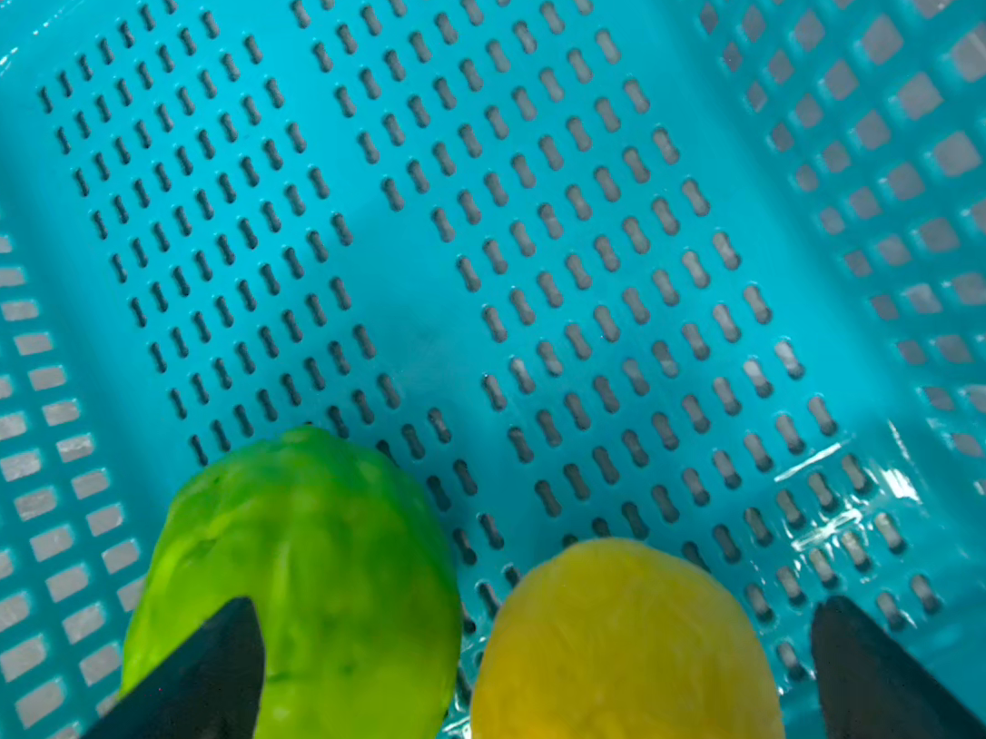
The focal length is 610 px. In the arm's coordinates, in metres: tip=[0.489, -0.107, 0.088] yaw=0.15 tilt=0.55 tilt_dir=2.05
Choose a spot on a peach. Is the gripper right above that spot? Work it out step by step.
Peach: pixel (628, 687)
Going straight down, the gripper lands at: (559, 589)
Error right in the picture ≈ 0.012 m
Error up in the picture ≈ -0.011 m
Picture right, in the arm's axes = (cos(yaw), sin(yaw)) = (cos(0.15), sin(0.15)) = (0.989, 0.149)
Picture up, in the arm's axes = (-sin(yaw), cos(yaw)) = (-0.149, 0.989)
Move = error right · picture right + error up · picture up = 0.012 · (0.989, 0.149) + (-0.011) · (-0.149, 0.989) = (0.014, -0.009) m
Target = tip + move = (0.489, -0.107) + (0.014, -0.009) = (0.503, -0.116) m
Length of the move = √(0.014² + (-0.009)²) = 0.017 m
Lined up (within 0.02 m)? 0.017 < 0.02, so yes
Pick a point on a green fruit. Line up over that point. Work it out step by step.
Green fruit: pixel (306, 602)
Going straight down, the gripper lands at: (559, 589)
Error right in the picture ≈ -0.047 m
Error up in the picture ≈ -0.004 m
Picture right, in the arm's axes = (cos(yaw), sin(yaw)) = (cos(0.15), sin(0.15)) = (0.989, 0.149)
Picture up, in the arm's axes = (-sin(yaw), cos(yaw)) = (-0.149, 0.989)
Move = error right · picture right + error up · picture up = -0.047 · (0.989, 0.149) + (-0.004) · (-0.149, 0.989) = (-0.046, -0.011) m
Target = tip + move = (0.489, -0.107) + (-0.046, -0.011) = (0.443, -0.118) m
Length of the move = √((-0.046)² + (-0.011)²) = 0.047 m
Lined up to begin with (within 0.02 m)? 0.047 ≥ 0.02, so no
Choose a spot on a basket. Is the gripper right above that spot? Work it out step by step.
Basket: pixel (536, 176)
Going straight down, the gripper lands at: (559, 589)
Error right in the picture ≈ -0.017 m
Error up in the picture ≈ 0.083 m
Picture right, in the arm's axes = (cos(yaw), sin(yaw)) = (cos(0.15), sin(0.15)) = (0.989, 0.149)
Picture up, in the arm's axes = (-sin(yaw), cos(yaw)) = (-0.149, 0.989)
Move = error right · picture right + error up · picture up = -0.017 · (0.989, 0.149) + 0.083 · (-0.149, 0.989) = (-0.029, 0.080) m
Target = tip + move = (0.489, -0.107) + (-0.029, 0.080) = (0.460, -0.027) m
Length of the move = √((-0.029)² + 0.080²) = 0.085 m
Lined up (within 0.02 m)? 0.085 ≥ 0.02, so no
